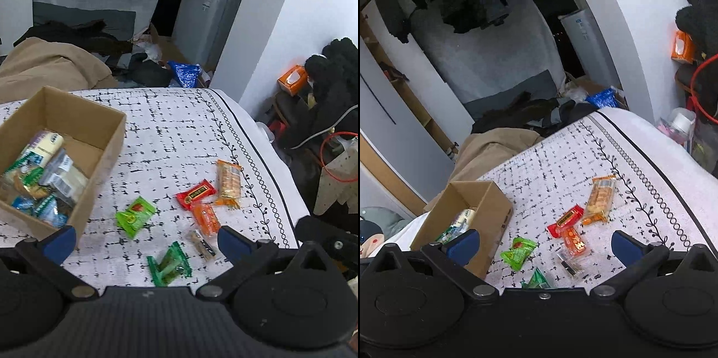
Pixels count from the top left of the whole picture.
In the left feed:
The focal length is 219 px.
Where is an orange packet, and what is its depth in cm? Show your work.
Position in the image: (205, 218)
Opposite edges: (197, 201), (214, 235)
Size in pixels = sqrt((214 - 197)**2 + (235 - 201)**2) = 38 px
Physical size ~ 5.7 cm
Depth = focal length * physical size / size in pixels = 219 * 5.7 / 38 = 32.9 cm
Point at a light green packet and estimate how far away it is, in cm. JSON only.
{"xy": [135, 216], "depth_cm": 29.4}
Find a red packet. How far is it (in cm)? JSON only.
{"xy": [196, 194], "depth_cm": 33.8}
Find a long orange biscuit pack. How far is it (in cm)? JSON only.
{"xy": [229, 183], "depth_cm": 34.8}
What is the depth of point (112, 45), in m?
1.278
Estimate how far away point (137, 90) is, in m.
0.497
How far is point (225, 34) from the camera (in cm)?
109.3
